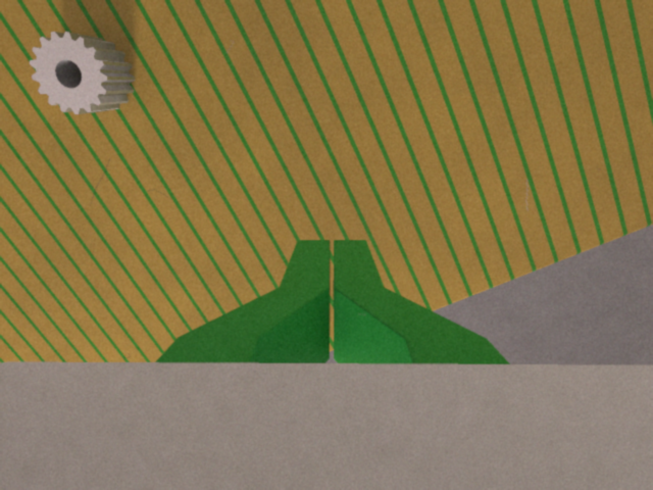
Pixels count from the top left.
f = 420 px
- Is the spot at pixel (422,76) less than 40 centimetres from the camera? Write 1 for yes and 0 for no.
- 1
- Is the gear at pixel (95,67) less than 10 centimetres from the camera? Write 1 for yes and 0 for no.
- 0
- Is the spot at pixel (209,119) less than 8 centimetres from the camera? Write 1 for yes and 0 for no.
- 0
